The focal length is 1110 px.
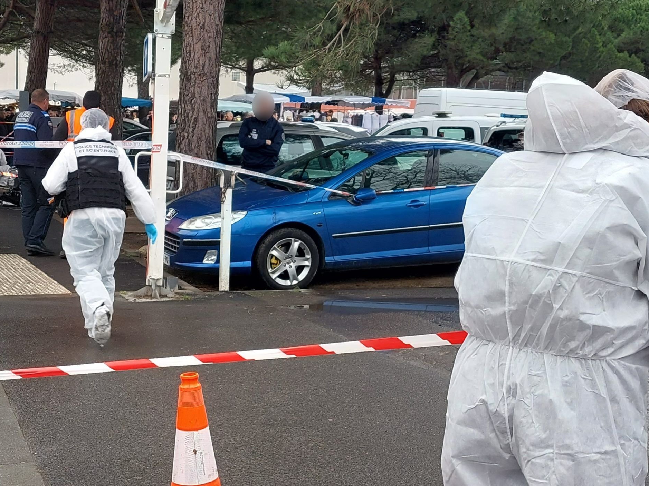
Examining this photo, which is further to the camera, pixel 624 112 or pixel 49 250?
pixel 49 250

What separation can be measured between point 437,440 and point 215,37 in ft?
29.5

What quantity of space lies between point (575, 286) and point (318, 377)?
4479 mm

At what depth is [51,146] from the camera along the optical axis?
41.4 ft

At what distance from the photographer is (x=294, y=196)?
11.2 meters

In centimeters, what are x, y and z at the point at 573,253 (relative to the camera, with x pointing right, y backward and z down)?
(63, -281, 3)

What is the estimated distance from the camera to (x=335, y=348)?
159 inches

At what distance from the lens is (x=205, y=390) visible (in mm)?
6652

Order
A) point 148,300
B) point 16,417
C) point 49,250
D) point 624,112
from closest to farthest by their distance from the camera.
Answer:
point 624,112 < point 16,417 < point 148,300 < point 49,250

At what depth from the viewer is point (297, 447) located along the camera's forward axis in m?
5.67

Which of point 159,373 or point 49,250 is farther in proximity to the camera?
point 49,250

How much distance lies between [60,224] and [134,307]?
277 inches

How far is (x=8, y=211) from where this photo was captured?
59.4ft

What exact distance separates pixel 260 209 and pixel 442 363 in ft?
11.9

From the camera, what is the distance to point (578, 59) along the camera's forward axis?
147 feet

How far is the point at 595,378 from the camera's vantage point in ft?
9.20

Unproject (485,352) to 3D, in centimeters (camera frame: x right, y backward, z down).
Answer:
(43, -298, 29)

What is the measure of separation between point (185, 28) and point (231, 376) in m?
7.58

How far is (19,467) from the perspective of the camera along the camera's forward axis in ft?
17.4

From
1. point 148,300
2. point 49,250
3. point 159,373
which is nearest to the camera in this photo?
point 159,373

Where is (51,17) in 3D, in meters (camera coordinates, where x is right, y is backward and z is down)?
(-5.97, -24.36, -4.93)

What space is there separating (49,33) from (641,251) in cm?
2423

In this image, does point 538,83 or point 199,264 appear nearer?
point 538,83
